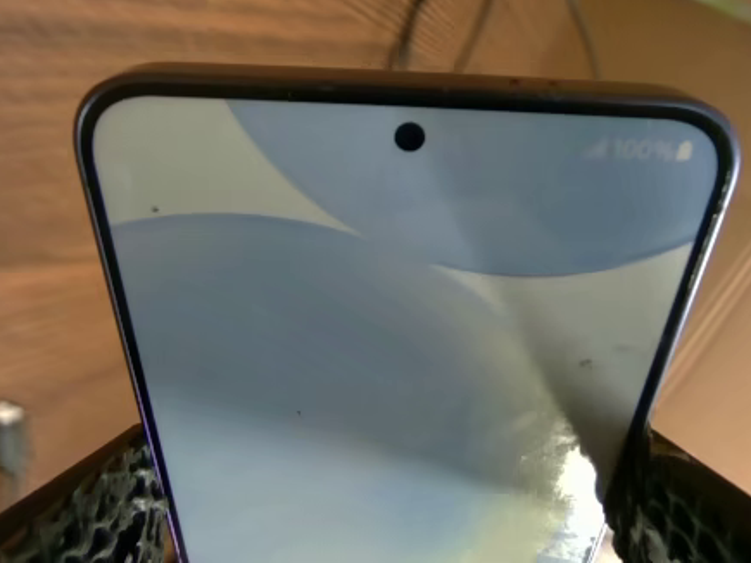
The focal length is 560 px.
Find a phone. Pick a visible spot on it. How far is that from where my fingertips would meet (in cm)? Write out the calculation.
Where the fingertips would meet: pixel (394, 451), depth ≈ 9.5 cm
Phone: pixel (404, 244), depth ≈ 7.1 cm
Forward = object depth - fingertip depth = 7.1 - 9.5 = -2.4 cm
Right of the fingertips ≈ 0.2 cm
Down from the fingertips ≈ -3.5 cm
Total distance = √(forward² + right² + down²) = √((-2.4)² + 0.2² + (-3.5)²) = 4.2 cm
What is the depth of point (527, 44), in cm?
72.7
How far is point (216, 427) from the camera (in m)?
0.084
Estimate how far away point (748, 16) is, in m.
0.807
